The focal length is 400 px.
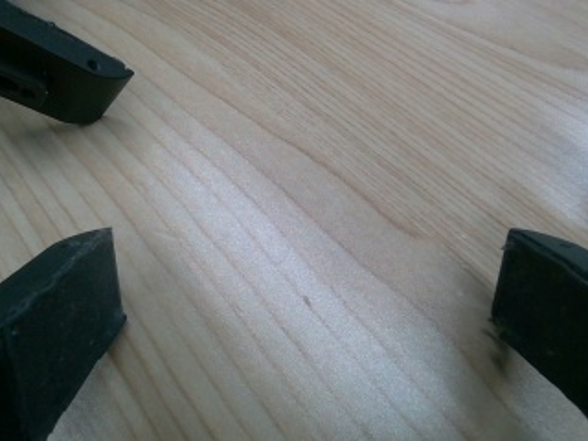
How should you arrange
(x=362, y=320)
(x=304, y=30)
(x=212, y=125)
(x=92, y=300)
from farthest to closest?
(x=304, y=30), (x=212, y=125), (x=362, y=320), (x=92, y=300)

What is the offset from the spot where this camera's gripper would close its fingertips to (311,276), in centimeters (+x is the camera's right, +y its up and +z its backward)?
(0.1, -0.8, 1.2)

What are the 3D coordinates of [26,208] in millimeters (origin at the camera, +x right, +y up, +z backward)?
(-74, 3, -106)

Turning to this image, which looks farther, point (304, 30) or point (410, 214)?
point (304, 30)

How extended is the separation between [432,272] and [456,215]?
19 mm

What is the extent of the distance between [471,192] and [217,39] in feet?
0.323

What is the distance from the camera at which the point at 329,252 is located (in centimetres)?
10.4

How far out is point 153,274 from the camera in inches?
3.91

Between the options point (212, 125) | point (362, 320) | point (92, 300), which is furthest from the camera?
point (212, 125)

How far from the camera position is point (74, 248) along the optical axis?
6.9cm

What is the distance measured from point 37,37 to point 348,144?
0.285 feet

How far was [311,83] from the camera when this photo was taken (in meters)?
0.132

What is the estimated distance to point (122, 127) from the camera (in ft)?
0.395

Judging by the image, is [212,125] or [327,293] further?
[212,125]

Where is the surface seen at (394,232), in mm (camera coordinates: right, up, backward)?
(26, -3, -108)

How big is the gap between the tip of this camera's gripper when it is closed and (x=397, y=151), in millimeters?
40

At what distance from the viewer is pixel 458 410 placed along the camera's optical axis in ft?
0.290

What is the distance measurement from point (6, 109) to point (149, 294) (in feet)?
0.268

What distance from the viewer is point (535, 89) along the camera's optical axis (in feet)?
0.442

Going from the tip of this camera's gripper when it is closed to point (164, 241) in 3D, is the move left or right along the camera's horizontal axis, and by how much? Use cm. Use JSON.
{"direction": "left", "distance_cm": 3.7}

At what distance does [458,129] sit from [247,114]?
6.5 cm

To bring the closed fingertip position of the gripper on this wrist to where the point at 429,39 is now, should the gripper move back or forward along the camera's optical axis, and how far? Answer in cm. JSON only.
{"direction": "forward", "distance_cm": 3.1}

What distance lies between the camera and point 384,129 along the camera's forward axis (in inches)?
4.88

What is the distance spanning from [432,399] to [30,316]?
80 millimetres

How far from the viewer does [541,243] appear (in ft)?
0.247

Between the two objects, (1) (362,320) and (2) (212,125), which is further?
(2) (212,125)

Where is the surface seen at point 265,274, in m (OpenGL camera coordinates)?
(-0.007, -0.014, -0.101)
